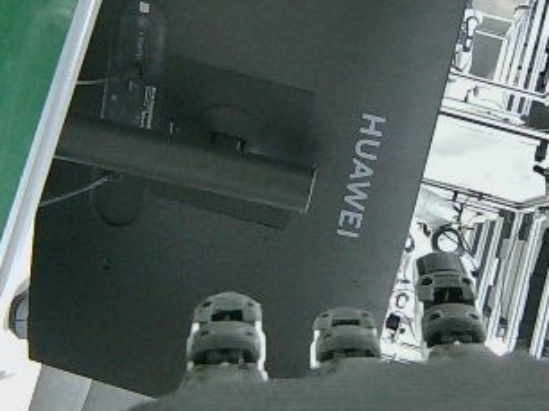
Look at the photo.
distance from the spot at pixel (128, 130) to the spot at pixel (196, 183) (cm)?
6.4

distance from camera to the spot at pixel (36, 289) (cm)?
77.8

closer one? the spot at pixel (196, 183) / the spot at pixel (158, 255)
spot at pixel (196, 183)

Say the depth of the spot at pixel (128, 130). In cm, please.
61.9

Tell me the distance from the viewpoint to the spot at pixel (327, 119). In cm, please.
65.6

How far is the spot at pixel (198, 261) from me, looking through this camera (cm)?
72.3

